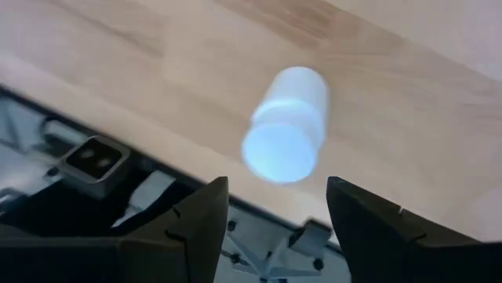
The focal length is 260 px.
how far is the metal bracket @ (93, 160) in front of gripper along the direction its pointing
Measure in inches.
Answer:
4.5 inches
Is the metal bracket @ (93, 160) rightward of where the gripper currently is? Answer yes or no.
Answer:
No
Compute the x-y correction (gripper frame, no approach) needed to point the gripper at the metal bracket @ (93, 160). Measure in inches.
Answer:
Left 6.1 inches, then down 1.6 inches
